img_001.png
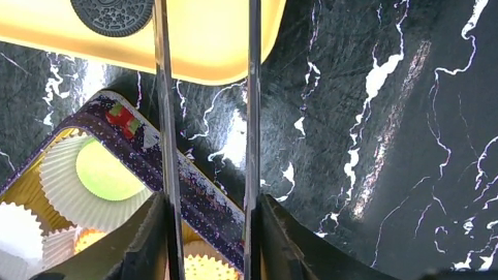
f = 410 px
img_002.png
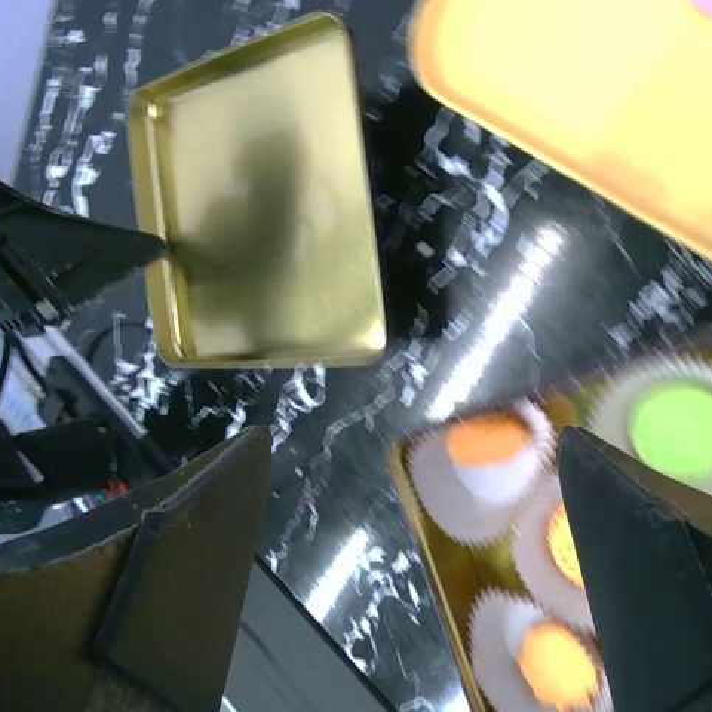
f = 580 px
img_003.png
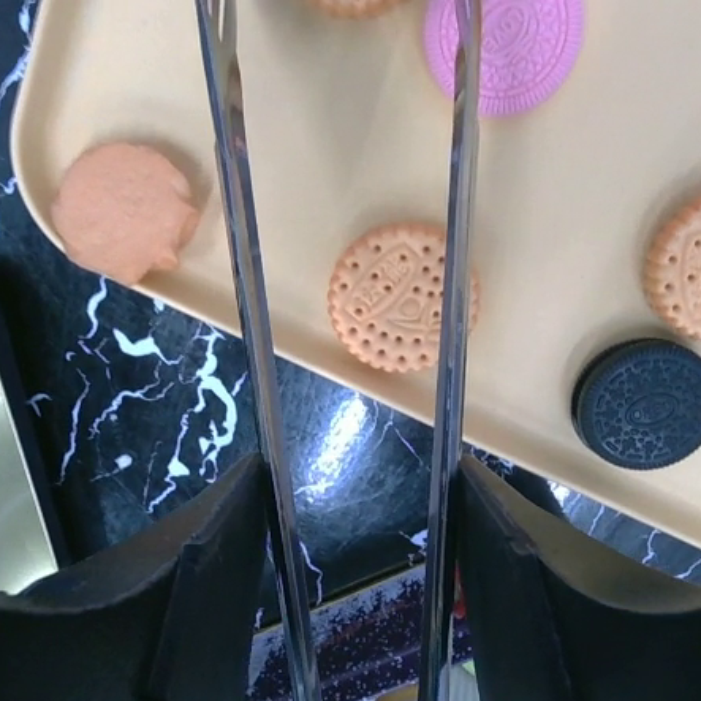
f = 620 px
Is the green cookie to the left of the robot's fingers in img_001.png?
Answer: yes
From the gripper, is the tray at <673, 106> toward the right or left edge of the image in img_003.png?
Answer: right
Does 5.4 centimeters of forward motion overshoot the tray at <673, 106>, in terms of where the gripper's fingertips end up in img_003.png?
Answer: no
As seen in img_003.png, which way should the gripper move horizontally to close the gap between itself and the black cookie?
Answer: right
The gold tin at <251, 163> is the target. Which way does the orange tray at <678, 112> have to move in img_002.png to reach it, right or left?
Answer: left
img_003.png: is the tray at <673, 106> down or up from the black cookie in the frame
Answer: up
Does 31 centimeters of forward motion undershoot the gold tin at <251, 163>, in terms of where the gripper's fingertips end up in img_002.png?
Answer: no
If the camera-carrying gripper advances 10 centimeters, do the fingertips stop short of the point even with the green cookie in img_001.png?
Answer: no
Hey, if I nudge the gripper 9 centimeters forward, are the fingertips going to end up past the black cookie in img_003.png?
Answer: yes
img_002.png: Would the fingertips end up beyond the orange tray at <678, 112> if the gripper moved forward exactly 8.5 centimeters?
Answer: no
